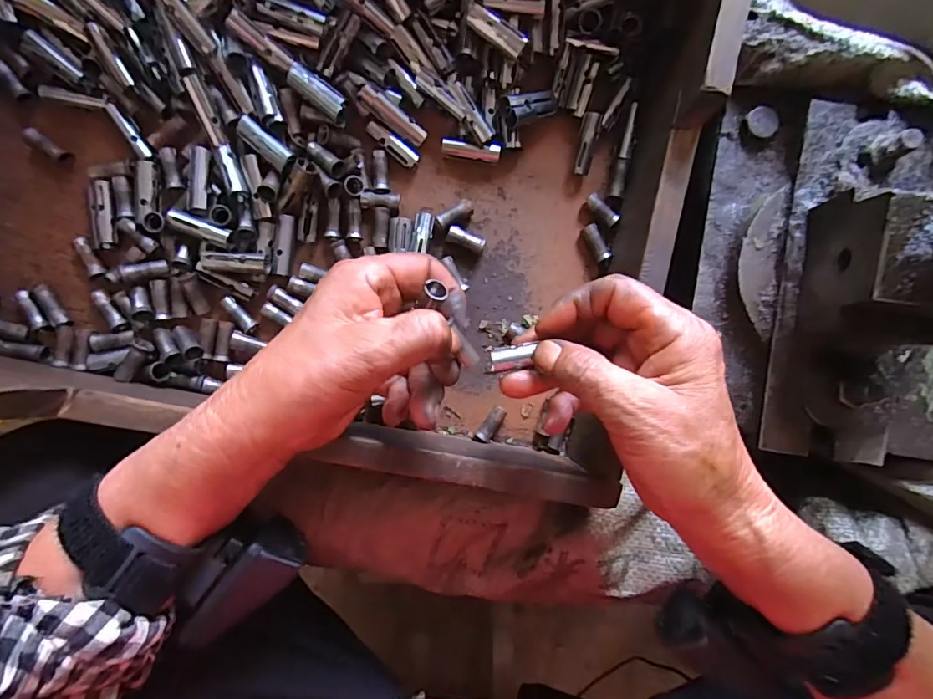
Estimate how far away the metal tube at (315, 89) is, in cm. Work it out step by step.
Edges: (288, 70), (344, 113)
Physical size ≈ 4.1 cm
Size in the image = √((344 − 288)² + (113 − 70)²) = 71 px
Focal length ≈ 490 px
Distance from the camera = focal length × physical size / size in the image = 490 × 4.1 / 71 = 28.3 cm
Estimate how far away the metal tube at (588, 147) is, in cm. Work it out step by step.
Edges: (592, 111), (581, 176)
Physical size ≈ 4.2 cm
Size in the image = √((592 − 581)² + (176 − 111)²) = 66 px
Distance from the camera = focal length × physical size / size in the image = 490 × 4.2 / 66 = 31.2 cm
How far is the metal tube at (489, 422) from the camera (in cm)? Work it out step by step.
Edges: (504, 408), (478, 442)
Physical size ≈ 2.8 cm
Size in the image = √((504 − 478)² + (442 − 408)²) = 43 px
Distance from the camera = focal length × physical size / size in the image = 490 × 2.8 / 43 = 31.9 cm
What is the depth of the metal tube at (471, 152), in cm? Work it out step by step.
Edges: (441, 147), (501, 153)
Physical size ≈ 3.8 cm
Size in the image = √((501 − 441)² + (153 − 147)²) = 60 px
Distance from the camera = focal length × physical size / size in the image = 490 × 3.8 / 60 = 31.0 cm
